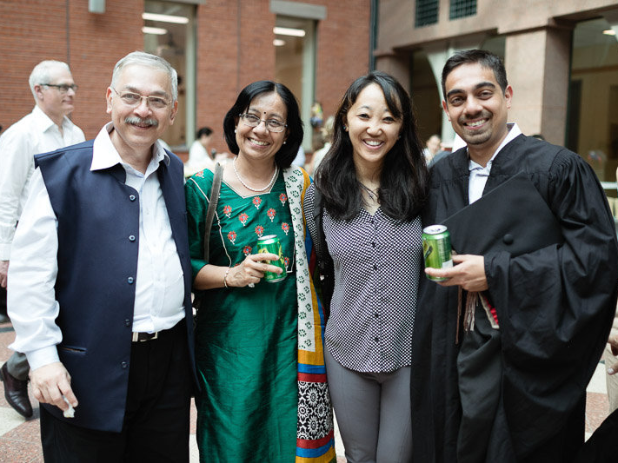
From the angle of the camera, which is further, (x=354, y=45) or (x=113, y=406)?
(x=354, y=45)

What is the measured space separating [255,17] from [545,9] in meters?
5.60

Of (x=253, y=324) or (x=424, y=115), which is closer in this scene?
(x=253, y=324)

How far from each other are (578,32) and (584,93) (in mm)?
1130

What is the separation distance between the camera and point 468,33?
34.7 ft

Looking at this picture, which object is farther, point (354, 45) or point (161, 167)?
point (354, 45)

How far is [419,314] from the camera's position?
2.20 m

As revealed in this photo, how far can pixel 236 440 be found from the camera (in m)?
2.39

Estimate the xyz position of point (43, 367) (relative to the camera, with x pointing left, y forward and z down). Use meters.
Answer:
(0.90, 1.89, 0.46)

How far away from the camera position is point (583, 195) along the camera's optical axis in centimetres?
195

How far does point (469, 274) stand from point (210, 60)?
1041 centimetres

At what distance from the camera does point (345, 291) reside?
92.5 inches

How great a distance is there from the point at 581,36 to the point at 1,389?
9845mm

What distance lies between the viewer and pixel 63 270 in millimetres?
2002

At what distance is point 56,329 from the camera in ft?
6.42

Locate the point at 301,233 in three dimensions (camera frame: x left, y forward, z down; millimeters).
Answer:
(35, 2510, 8)

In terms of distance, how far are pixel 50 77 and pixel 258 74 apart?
7.93 metres

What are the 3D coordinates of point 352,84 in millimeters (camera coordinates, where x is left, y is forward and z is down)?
(-187, 2431, -633)

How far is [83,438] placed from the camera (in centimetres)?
204

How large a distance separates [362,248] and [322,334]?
0.46 metres

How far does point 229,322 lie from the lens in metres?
2.42

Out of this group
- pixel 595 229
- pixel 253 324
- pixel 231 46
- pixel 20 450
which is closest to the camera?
pixel 595 229

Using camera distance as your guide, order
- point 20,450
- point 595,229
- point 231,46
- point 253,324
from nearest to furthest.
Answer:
point 595,229 < point 253,324 < point 20,450 < point 231,46
